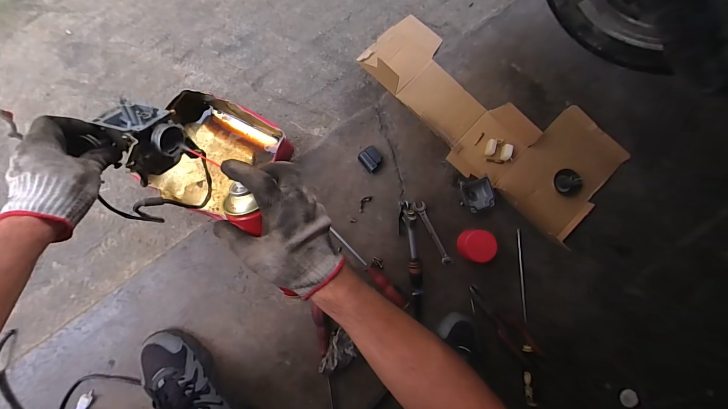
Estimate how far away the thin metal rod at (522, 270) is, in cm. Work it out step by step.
Opposite edges: (518, 228), (525, 323)
Real size across the line of sight ≈ 19.9 cm
Size in pixels = √((525 - 518)² + (323 - 228)²) = 95 px
Focal length ≈ 310 px
Depth = focal length × real size / size in pixels = 310 × 19.9 / 95 = 64.9 cm
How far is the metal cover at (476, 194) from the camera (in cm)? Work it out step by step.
Opposite edges: (475, 179), (480, 211)
Real size across the line of sight ≈ 6.8 cm
Size in pixels = √((480 - 475)² + (211 - 179)²) = 32 px
Depth = focal length × real size / size in pixels = 310 × 6.8 / 32 = 65.9 cm
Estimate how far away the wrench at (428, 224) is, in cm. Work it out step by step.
Opposite edges: (416, 202), (449, 263)
Real size across the line of sight ≈ 14.5 cm
Size in pixels = √((449 - 416)² + (263 - 202)²) = 69 px
Depth = focal length × real size / size in pixels = 310 × 14.5 / 69 = 65.1 cm
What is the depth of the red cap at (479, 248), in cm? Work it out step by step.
Opposite edges: (456, 246), (497, 246)
Real size across the line of sight ≈ 8.3 cm
Size in pixels = 497 - 456 = 41 px
Depth = focal length × real size / size in pixels = 310 × 8.3 / 41 = 62.8 cm
